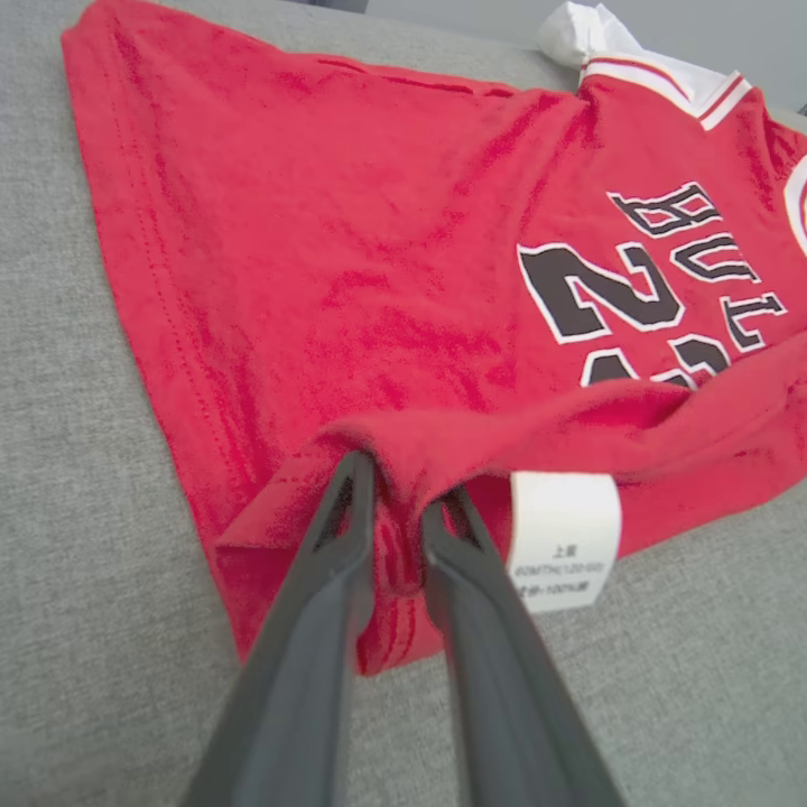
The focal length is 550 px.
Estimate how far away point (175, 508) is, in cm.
13.5
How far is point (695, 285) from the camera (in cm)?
25.6
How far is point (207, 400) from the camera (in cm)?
14.7
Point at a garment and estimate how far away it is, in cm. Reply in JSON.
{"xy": [476, 278], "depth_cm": 20.2}
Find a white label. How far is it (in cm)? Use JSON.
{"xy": [566, 502], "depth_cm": 11.4}
